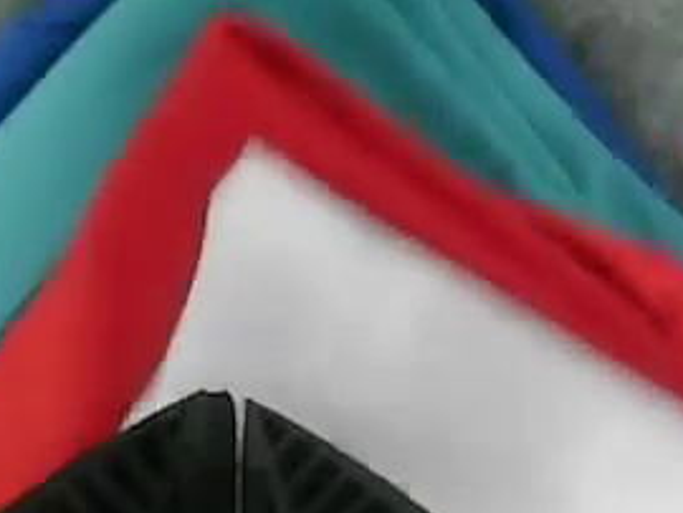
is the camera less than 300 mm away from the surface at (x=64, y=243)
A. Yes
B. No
A
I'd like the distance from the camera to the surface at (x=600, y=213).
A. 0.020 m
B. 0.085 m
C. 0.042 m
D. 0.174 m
D
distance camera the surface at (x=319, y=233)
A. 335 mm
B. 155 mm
B
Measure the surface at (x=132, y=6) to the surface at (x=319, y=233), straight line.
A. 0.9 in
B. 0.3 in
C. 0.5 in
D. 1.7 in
D
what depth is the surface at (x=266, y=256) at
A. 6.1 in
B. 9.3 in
A
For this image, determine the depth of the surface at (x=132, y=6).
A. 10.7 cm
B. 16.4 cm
B
